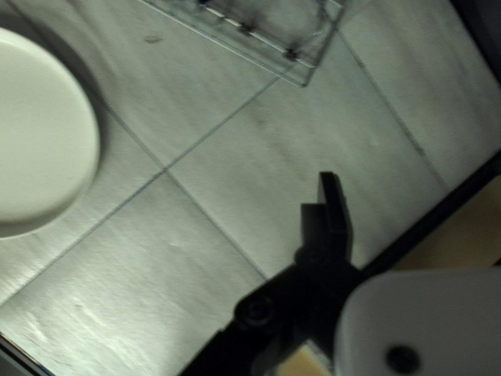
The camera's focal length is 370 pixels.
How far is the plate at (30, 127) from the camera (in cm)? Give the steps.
Physical span ≈ 23.3 cm
Opposite edges: (30, 40), (30, 232)
Apparent span = 232 - 40 = 192 px
Depth = focal length * physical span / apparent span = 370 * 23.3 / 192 = 44.9 cm
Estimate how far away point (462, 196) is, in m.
0.602
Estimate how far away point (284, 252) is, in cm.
56.7
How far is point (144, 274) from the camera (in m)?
0.531
